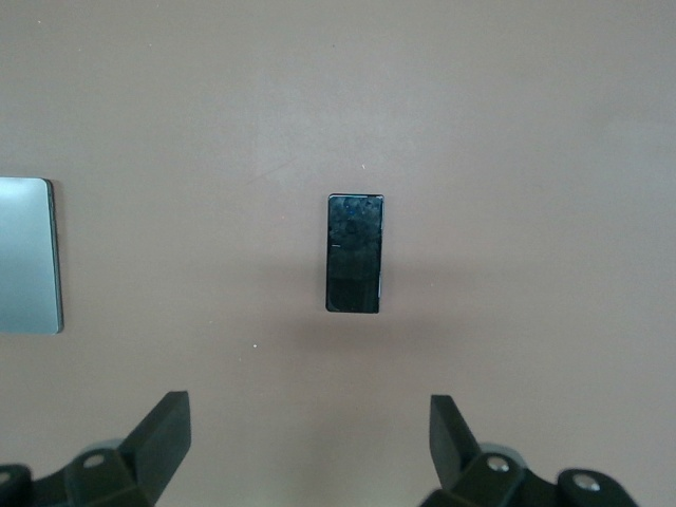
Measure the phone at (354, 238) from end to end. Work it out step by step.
Actual span ≈ 15.5 cm
Edges: (352, 311), (356, 194)
Apparent span = √((356 - 352)² + (311 - 194)²) = 117 px
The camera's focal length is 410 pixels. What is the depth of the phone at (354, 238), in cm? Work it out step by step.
Depth = focal length × actual span / apparent span = 410 × 15.5 / 117 = 54.3 cm
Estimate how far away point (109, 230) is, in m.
0.545
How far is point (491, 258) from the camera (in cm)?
54.4
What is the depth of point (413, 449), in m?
0.585
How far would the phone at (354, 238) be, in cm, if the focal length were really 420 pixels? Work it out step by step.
Depth = focal length × actual span / apparent span = 420 × 15.5 / 117 = 55.6 cm
